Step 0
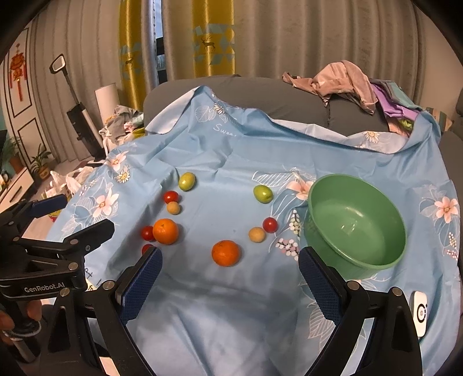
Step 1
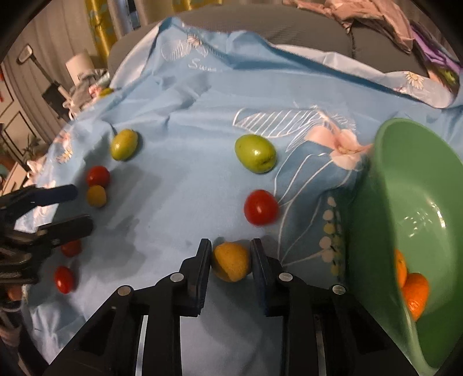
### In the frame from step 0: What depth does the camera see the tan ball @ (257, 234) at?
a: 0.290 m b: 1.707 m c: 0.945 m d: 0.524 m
a

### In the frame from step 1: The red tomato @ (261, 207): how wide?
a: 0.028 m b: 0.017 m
a

